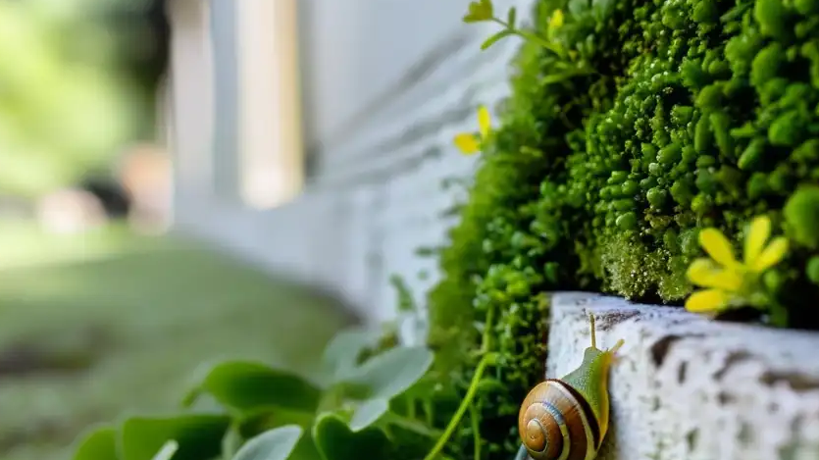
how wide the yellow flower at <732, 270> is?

roughly 1.8 centimeters

